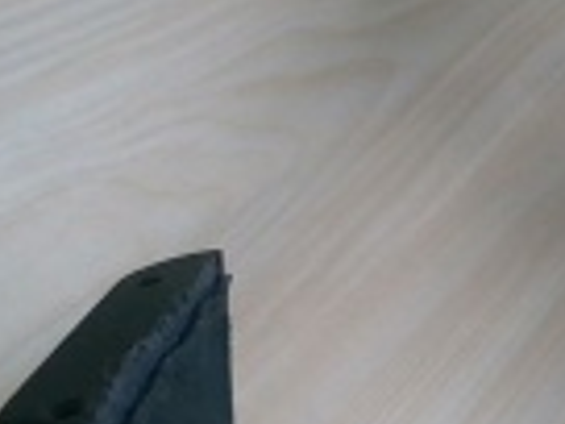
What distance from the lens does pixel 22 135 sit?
0.253 m

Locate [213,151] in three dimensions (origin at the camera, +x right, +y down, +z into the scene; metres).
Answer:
(-0.019, -0.018, 0.277)

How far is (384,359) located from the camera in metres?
0.266

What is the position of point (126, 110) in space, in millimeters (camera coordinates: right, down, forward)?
(-43, -29, 271)

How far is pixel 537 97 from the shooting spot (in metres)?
0.360

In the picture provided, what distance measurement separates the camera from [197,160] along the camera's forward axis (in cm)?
27.3

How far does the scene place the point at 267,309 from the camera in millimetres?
257

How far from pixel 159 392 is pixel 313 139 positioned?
0.722ft

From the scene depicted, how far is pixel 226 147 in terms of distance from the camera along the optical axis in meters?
0.280

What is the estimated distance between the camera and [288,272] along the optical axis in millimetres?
267

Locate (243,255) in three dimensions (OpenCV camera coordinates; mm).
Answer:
(-10, 13, 263)

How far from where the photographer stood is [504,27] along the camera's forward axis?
373 mm

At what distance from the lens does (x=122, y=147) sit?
264 millimetres
